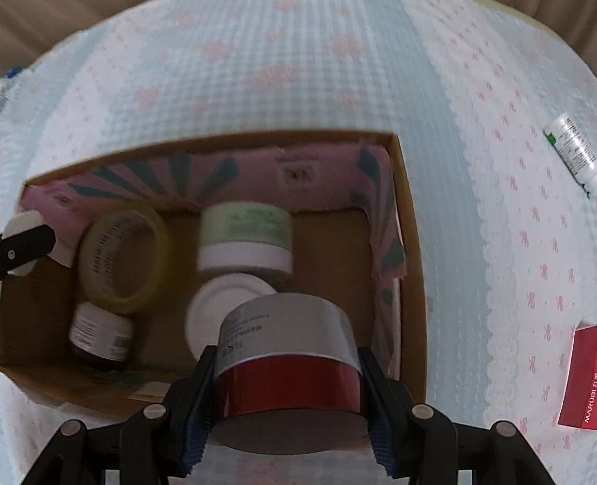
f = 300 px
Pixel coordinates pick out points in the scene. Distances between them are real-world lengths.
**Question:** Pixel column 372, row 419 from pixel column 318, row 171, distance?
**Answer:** Straight-line distance, pixel column 372, row 419 to pixel column 318, row 171: 0.151 m.

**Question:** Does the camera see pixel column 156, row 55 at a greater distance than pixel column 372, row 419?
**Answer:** yes

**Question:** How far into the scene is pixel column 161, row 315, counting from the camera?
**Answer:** From the lens, pixel column 161, row 315 is about 0.223 m away.

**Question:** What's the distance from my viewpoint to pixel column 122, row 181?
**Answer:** The distance from the camera to pixel column 122, row 181 comes out to 0.194 m.

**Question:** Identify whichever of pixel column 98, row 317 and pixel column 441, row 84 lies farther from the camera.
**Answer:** For pixel column 98, row 317 versus pixel column 441, row 84, the deeper object is pixel column 441, row 84.

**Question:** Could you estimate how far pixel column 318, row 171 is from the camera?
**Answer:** Pixel column 318, row 171 sits 0.191 m from the camera.

